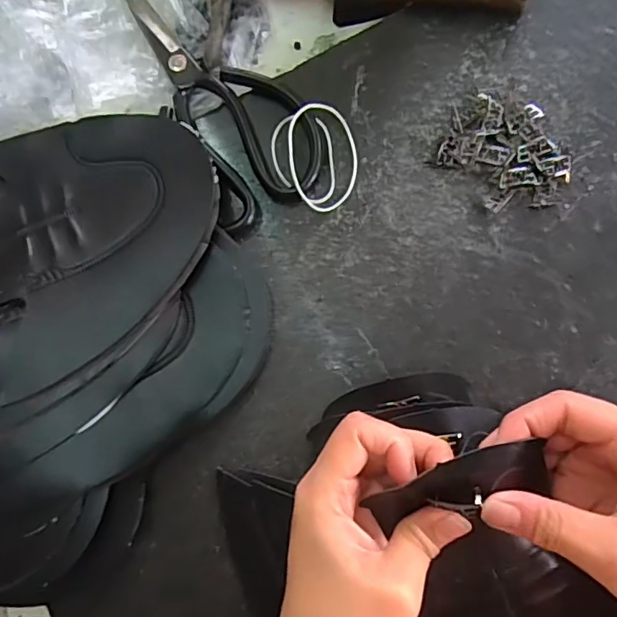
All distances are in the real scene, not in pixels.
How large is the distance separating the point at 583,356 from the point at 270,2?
31.1cm

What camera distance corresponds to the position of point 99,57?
332mm

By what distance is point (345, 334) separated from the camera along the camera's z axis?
0.33 metres

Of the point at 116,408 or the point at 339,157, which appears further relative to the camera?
the point at 339,157

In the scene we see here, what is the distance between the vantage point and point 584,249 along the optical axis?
1.064 ft

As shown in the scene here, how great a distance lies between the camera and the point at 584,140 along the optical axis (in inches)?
13.10

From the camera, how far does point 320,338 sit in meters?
0.33

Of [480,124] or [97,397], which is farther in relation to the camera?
[480,124]

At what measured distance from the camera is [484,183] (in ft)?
1.09

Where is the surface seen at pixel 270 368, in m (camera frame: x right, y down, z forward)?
(-0.024, 0.037, 0.333)

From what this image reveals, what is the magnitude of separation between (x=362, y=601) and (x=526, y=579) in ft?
0.29

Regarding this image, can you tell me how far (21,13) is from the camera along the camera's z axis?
0.32 meters

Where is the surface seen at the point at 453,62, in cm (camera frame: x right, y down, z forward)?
(9.2, -15.6, 34.5)

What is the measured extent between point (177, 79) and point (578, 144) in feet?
0.84

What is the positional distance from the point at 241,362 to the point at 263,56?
211 millimetres

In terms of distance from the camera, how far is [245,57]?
1.173 ft

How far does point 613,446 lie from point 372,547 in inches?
4.30

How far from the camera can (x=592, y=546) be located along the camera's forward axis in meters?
0.21

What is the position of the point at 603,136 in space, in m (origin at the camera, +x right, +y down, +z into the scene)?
(0.180, -0.105, 0.331)

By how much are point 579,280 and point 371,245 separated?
0.410 ft
